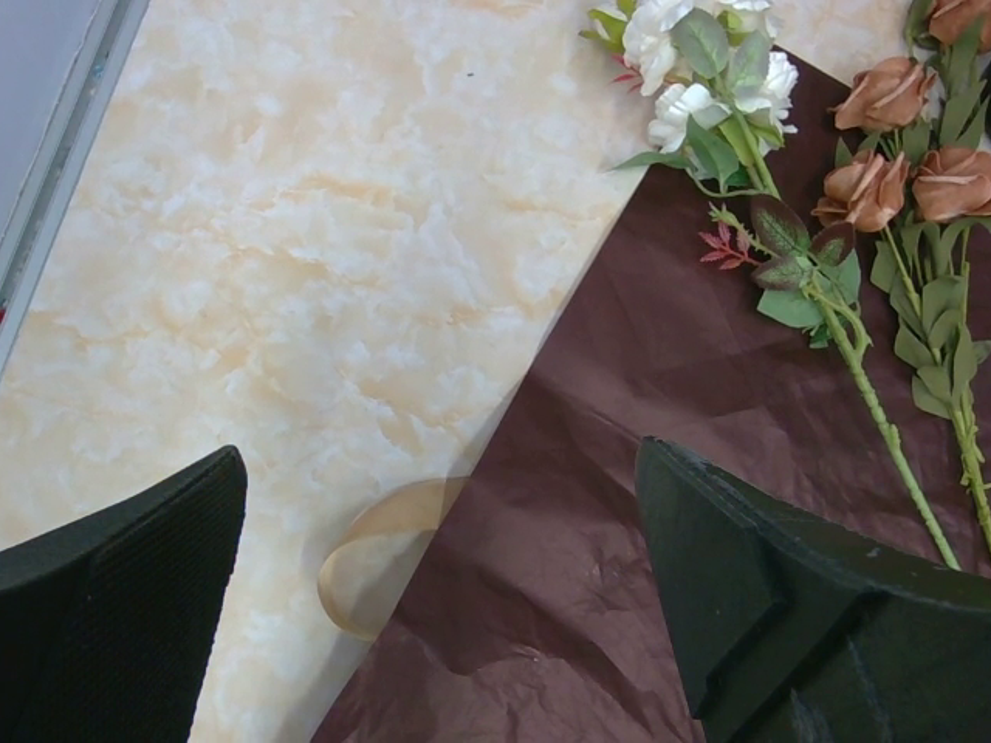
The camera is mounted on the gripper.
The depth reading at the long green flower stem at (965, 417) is 36 centimeters.
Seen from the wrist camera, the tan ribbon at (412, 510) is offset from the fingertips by 2 centimeters to the left.
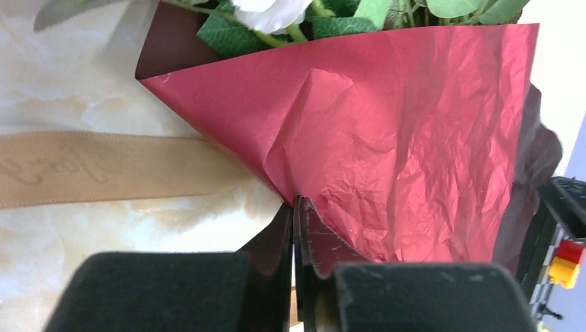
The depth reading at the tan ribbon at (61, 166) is 11 centimeters.
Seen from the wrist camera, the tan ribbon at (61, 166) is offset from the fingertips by 9 centimeters to the left.
